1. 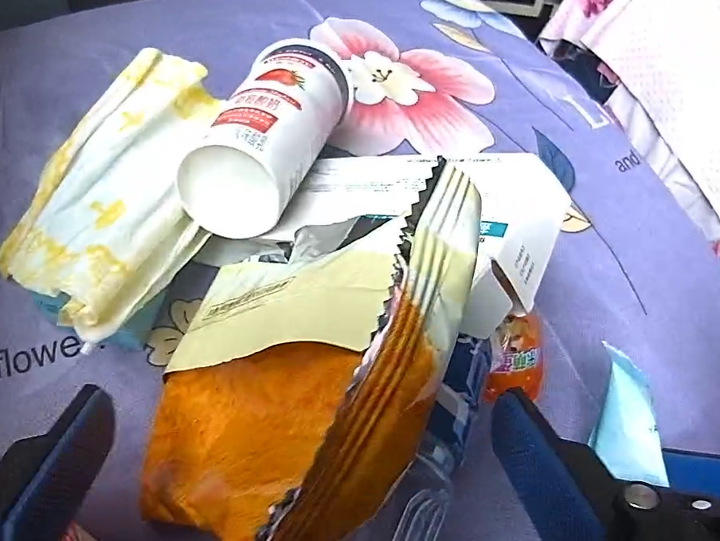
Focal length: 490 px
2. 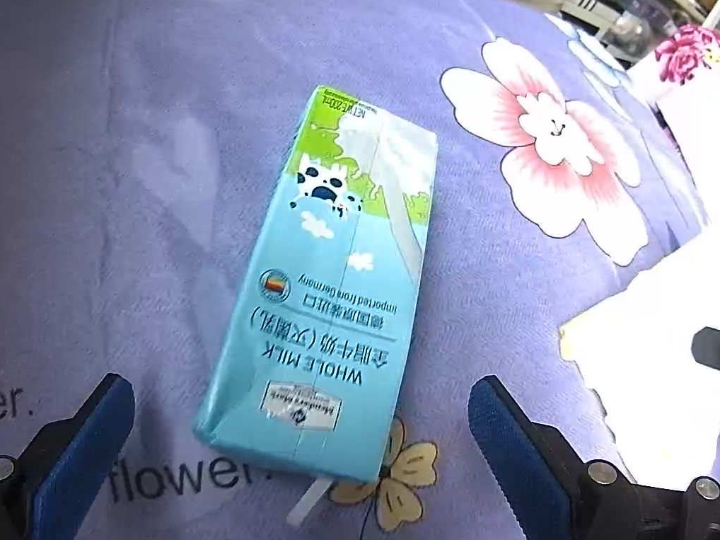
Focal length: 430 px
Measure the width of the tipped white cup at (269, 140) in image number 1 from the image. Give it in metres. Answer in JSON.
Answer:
{"answer_m": 0.042}
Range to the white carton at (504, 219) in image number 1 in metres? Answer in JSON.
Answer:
{"answer_m": 0.143}
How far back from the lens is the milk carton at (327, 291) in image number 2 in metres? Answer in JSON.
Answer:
{"answer_m": 0.116}
